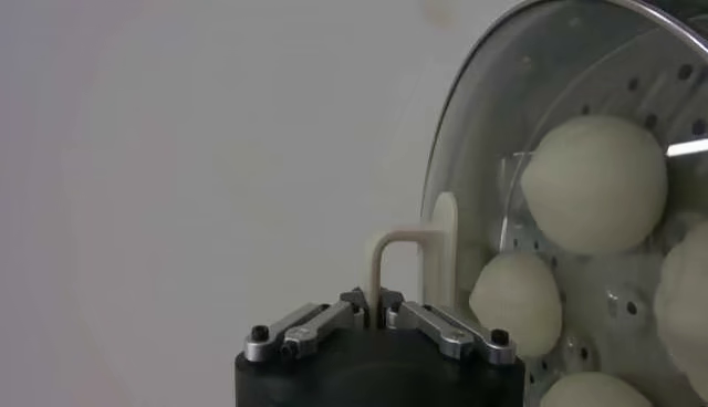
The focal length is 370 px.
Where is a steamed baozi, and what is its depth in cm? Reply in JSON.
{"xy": [595, 183], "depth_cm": 18.3}
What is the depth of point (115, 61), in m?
0.468
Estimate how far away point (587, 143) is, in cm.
19.0
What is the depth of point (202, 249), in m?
0.490
